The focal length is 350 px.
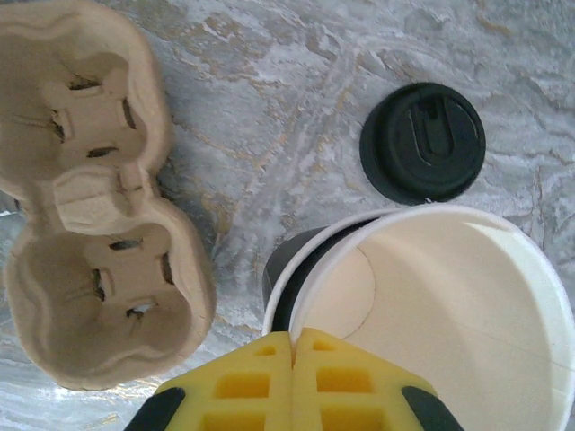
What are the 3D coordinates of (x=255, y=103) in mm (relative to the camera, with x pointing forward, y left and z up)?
(258, 24, 83)

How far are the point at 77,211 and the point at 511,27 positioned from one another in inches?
13.35

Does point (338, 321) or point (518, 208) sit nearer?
point (338, 321)

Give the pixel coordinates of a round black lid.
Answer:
(422, 143)

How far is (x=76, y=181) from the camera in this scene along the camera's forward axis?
0.632 feet

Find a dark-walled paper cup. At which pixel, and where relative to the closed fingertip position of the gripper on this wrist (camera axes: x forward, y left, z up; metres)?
[431,314], offset (0.047, -0.057, -0.004)

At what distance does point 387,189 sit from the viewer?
25.5 cm

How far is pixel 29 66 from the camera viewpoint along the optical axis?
0.207 meters

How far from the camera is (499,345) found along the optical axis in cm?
12.0

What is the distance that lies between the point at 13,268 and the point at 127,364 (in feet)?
0.270

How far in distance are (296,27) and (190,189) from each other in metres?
0.144

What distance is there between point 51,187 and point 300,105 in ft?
0.561

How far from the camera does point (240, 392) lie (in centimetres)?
7.2

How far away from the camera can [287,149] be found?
0.857ft

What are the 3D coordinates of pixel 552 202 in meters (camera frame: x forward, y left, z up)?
(0.284, -0.216, 0.011)

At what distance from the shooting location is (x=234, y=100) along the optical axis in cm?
25.6

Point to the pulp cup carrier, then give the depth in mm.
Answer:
(91, 224), 197 mm

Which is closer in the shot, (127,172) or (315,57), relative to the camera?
(127,172)

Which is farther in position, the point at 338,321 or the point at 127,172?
the point at 127,172

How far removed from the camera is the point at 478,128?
0.242 metres
